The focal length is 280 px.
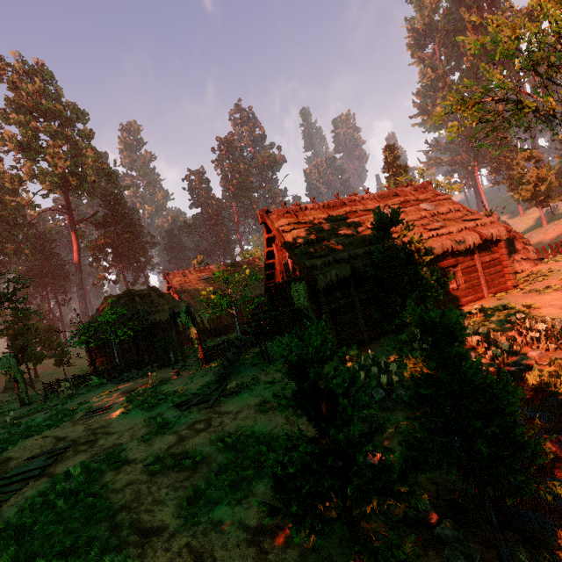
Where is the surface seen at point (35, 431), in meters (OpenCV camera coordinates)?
(-10.20, 6.26, 11.68)

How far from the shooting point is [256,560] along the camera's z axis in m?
4.52

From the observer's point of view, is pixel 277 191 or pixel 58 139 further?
pixel 277 191

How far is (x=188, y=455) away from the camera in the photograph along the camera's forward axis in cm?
754

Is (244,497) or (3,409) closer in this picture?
(244,497)

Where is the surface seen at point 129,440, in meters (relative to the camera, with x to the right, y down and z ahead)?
(-4.98, 5.24, 9.23)

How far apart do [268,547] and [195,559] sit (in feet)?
3.97

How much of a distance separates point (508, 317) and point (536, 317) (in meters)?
0.92

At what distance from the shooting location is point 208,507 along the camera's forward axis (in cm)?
568

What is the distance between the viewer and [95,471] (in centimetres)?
767

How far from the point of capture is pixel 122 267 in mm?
56031

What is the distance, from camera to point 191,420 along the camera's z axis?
9.48 m

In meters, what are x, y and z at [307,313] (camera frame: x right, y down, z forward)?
(1.34, 1.65, 14.09)

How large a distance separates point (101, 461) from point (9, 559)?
3193 millimetres

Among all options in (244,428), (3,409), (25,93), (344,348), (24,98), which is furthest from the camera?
(24,98)

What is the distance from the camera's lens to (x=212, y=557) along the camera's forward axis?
4648 millimetres

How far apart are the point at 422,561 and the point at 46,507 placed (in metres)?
7.98

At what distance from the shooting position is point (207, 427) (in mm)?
8797

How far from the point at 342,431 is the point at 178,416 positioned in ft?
28.2

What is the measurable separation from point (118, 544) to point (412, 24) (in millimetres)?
113219

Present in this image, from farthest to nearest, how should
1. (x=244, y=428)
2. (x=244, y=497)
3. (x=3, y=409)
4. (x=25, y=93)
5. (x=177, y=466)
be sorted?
(x=25, y=93), (x=3, y=409), (x=244, y=428), (x=177, y=466), (x=244, y=497)

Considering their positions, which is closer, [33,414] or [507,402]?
[507,402]

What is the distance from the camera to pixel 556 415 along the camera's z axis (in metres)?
7.43
